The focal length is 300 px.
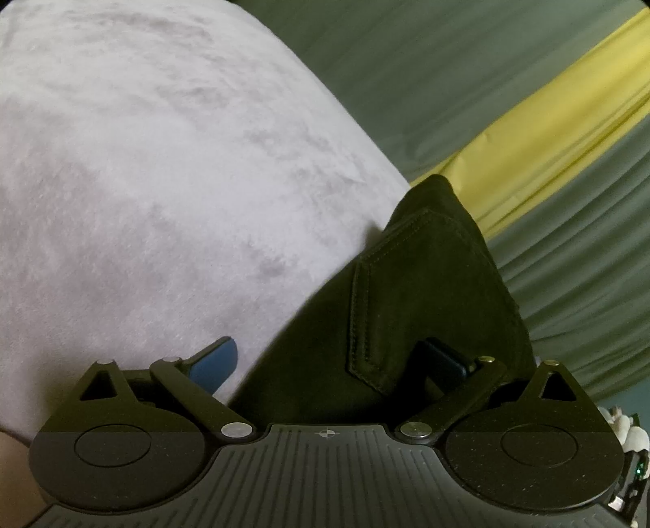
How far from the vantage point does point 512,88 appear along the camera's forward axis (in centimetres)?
70.5

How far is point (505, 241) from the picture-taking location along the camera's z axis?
3.303 feet

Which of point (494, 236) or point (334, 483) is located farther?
point (494, 236)

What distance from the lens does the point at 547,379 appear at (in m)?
0.07

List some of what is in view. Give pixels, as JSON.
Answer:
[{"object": "black denim pants", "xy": [410, 309]}]

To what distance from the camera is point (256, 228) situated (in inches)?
7.72

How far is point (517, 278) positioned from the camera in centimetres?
104.6

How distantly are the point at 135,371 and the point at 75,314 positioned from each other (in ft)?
0.16

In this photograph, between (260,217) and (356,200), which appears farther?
(356,200)

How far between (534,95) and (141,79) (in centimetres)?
105.1

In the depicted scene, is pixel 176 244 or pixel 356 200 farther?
pixel 356 200

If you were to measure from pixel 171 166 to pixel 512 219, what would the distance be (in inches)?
43.89

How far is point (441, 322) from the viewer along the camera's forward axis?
16.4 centimetres

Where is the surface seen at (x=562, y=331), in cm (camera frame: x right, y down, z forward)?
(105.3, 27.7, 102.9)

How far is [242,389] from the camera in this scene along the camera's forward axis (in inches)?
5.18

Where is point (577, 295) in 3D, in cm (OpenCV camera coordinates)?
(105.2, 10.8, 93.7)

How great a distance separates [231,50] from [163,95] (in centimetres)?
19.9

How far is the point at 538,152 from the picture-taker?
0.75m
